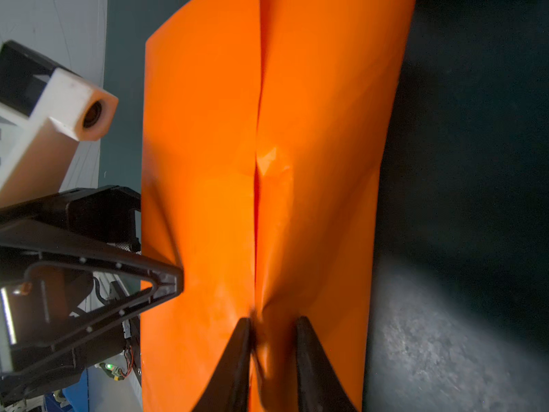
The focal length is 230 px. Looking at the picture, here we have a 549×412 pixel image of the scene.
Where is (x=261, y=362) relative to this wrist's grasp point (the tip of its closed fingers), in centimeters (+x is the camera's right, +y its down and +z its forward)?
(-0.2, 0.5, -1.1)

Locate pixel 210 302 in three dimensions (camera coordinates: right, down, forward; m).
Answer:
(-0.030, 0.043, 0.111)

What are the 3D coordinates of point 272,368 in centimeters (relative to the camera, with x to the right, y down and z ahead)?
(-0.1, 5.5, 8.5)

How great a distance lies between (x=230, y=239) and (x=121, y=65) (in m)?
0.50

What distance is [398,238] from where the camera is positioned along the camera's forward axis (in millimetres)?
129

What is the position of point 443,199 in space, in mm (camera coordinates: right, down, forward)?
(84, -3, 116)

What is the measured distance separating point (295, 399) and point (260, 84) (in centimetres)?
11.5

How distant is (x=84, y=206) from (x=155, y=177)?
2.37 inches

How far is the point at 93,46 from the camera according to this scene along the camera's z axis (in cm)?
47.6

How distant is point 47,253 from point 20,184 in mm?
47

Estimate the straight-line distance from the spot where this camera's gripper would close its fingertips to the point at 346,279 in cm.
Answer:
4.1

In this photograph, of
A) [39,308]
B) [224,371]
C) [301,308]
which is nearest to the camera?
[224,371]

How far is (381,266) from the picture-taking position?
0.14 m

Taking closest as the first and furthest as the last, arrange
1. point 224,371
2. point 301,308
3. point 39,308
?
point 224,371 → point 301,308 → point 39,308

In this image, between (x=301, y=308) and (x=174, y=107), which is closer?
(x=301, y=308)

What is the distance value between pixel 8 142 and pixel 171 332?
0.445ft

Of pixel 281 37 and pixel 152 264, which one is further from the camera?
pixel 152 264

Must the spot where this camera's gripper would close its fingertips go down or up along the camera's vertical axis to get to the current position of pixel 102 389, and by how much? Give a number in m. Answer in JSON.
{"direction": "down", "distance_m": 0.347}

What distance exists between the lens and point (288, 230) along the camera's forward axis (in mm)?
82

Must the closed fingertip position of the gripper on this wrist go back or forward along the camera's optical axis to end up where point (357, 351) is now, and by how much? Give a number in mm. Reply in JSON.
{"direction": "forward", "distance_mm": 28}

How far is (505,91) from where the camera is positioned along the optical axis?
0.10m

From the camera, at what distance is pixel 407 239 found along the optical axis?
0.13 meters

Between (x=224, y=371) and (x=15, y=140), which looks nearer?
(x=224, y=371)

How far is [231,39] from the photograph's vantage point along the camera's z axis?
0.10 metres

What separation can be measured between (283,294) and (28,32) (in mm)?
660

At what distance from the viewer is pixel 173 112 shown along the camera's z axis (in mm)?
128

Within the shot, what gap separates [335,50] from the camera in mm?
75
